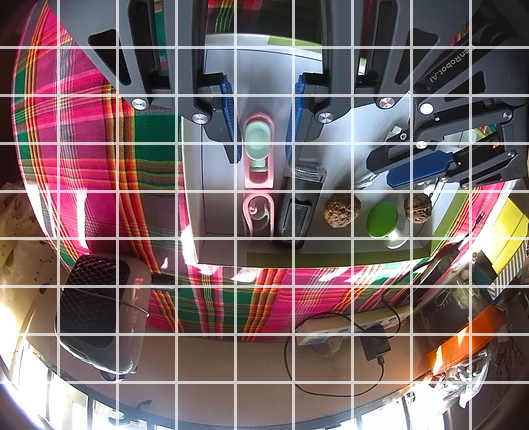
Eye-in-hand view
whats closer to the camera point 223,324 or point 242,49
Point 242,49.
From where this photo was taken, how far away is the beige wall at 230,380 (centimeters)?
27.8 centimetres.
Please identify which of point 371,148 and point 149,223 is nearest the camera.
Point 371,148.
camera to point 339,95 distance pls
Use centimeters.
6.4 centimetres.
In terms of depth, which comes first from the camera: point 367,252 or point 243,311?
Point 367,252.
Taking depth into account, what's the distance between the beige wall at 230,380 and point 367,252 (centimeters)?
34.5 centimetres.
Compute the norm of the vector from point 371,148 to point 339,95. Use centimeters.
8.8 centimetres.
